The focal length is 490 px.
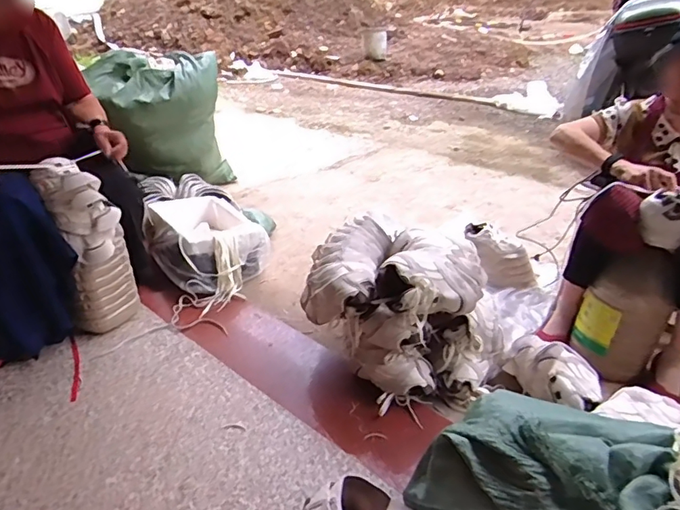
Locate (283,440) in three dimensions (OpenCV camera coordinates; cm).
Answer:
(-12.2, 40.0, 105.3)

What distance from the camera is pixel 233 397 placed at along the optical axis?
115.2cm

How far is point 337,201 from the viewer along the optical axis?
238.0 cm

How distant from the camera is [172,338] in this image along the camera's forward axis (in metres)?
1.32

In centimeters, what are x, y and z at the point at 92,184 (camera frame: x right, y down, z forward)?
(-61.2, -17.4, 120.8)

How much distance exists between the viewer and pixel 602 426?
81.0cm

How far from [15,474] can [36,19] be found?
1138mm

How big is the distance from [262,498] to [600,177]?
46.17 inches

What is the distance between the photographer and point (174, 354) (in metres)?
1.27

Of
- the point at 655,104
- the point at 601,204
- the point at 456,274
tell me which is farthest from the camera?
the point at 655,104

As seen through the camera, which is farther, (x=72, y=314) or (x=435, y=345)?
(x=72, y=314)

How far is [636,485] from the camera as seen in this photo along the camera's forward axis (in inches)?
28.14

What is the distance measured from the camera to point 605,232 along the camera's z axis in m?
1.25

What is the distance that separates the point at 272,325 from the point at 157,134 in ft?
3.68

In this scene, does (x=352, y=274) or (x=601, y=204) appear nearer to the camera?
(x=352, y=274)

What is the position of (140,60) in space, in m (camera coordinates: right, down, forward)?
(-0.860, -0.838, 2.107)

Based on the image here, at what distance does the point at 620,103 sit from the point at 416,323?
1.01 m

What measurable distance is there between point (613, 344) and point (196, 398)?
1.05 m

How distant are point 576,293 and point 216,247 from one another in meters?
1.04

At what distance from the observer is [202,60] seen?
2.11 meters

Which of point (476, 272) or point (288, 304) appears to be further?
point (288, 304)

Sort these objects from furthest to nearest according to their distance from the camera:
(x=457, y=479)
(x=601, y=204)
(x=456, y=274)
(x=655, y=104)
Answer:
(x=655, y=104)
(x=601, y=204)
(x=456, y=274)
(x=457, y=479)

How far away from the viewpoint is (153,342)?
131.1cm
